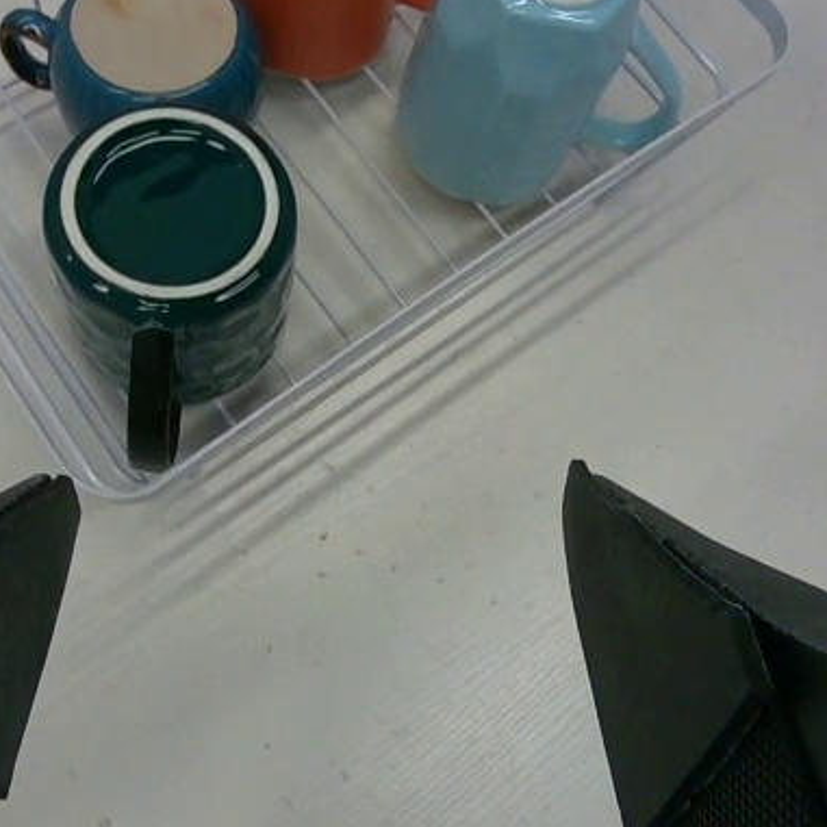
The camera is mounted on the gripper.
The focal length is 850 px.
Moving the center of a region of interest from the light blue cup at 528,33 over to the dark green cup at 166,200, is the horizontal move to the left or right?
Answer:
Left
To slide the dark green cup at 166,200 away from the centre of the photo, which side of it should you push on, left or right?
Answer:
Right
